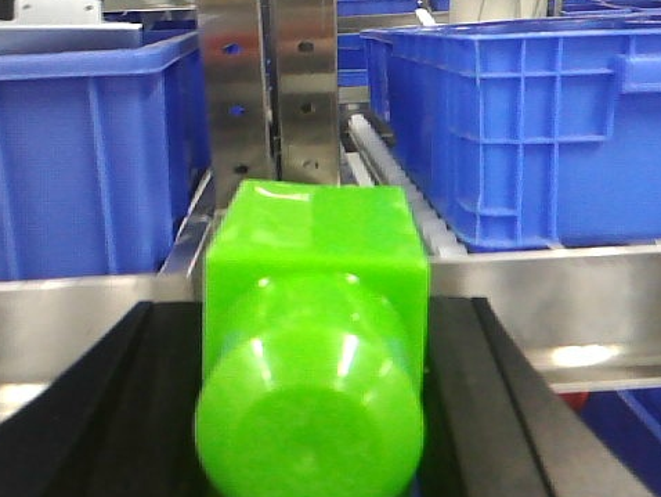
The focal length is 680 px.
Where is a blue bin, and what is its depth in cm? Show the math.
Pixel: (28, 166)
Edges: (30, 54), (44, 278)
Apparent span = √((44 - 30)² + (278 - 54)²) = 224 px
Actual span ≈ 15.0 cm
Depth = focal length × actual span / apparent span = 680 × 15.0 / 224 = 45.5 cm
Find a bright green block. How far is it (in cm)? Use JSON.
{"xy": [310, 414], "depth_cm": 7.8}
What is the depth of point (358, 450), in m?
0.08
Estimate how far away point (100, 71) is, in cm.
41.1
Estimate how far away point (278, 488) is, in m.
0.08
